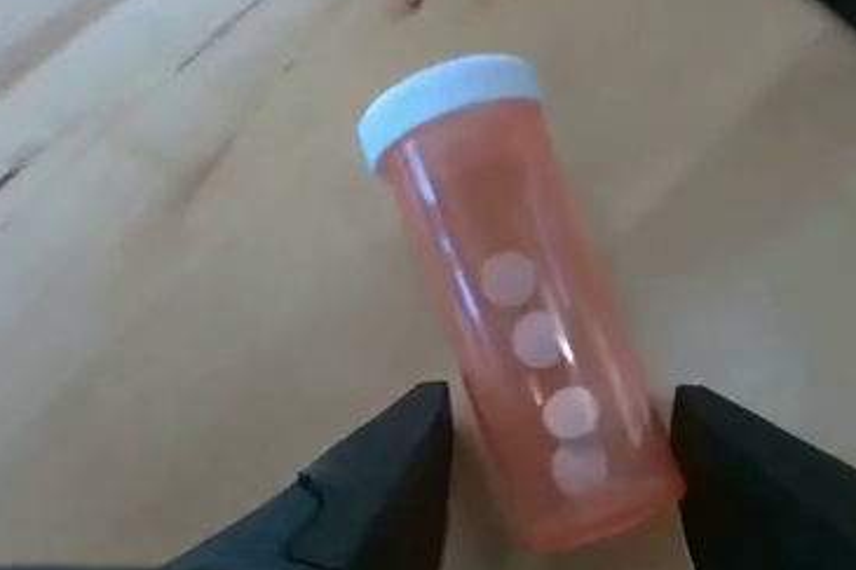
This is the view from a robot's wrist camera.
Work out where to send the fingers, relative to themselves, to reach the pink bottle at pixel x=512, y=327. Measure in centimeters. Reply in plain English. The fingertips need to go 0.9 centimetres left, 1.6 centimetres up and 0.3 centimetres back.
